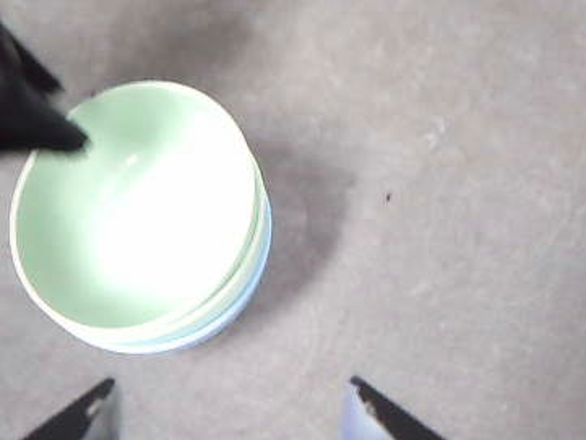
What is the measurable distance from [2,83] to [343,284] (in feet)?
0.703

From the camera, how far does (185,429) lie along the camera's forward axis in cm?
40.0

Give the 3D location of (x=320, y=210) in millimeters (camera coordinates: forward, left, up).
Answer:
(449, -17, 6)

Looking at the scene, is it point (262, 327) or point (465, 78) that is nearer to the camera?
point (262, 327)

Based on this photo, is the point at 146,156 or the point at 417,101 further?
the point at 417,101

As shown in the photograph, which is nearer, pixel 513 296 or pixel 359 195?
pixel 513 296

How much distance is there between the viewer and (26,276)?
13.94 inches

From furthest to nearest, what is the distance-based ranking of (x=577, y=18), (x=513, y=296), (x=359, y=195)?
1. (x=577, y=18)
2. (x=359, y=195)
3. (x=513, y=296)

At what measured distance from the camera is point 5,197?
0.474 m

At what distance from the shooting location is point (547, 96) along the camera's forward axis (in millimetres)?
464

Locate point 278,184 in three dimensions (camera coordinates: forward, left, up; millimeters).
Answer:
(459, 9, 22)

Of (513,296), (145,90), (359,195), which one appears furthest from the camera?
(359,195)

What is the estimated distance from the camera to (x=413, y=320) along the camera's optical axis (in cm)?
41.5

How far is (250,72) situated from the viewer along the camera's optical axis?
1.628 ft

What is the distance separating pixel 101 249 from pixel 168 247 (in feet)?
0.126

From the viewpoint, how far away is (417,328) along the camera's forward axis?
16.24 inches

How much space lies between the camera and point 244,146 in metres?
0.366

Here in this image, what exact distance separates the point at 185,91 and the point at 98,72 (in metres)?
0.157

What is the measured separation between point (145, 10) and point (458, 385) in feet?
1.101

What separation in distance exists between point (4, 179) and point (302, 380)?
0.797 ft

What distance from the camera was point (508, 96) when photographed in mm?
467

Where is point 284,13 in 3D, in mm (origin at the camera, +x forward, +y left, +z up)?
(514, 6, 142)

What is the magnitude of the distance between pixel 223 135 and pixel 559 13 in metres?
0.245
